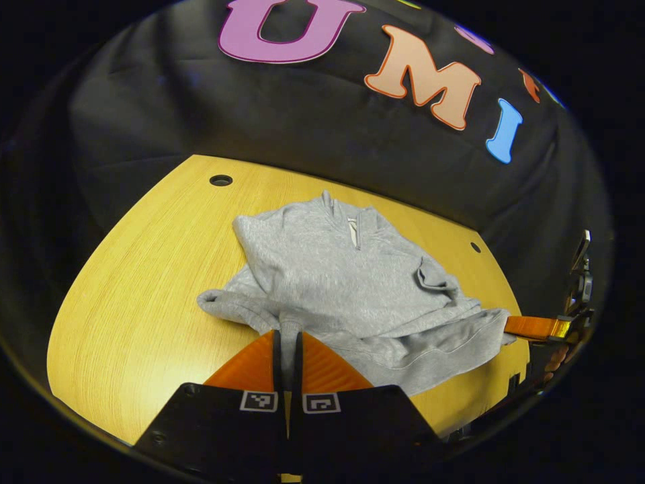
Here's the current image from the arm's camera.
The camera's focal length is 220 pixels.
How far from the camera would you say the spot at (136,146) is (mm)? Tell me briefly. Around 330 millimeters.
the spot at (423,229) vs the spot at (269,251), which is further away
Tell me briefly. The spot at (423,229) sits farther back.
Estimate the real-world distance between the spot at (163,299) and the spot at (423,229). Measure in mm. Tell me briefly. 613 millimeters
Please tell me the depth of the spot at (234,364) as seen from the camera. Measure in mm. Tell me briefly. 86 millimeters, roughly.
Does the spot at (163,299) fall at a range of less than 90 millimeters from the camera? no
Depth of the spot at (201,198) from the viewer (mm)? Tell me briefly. I'd estimate 368 millimeters.
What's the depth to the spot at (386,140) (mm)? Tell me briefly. It's 459 millimeters away.
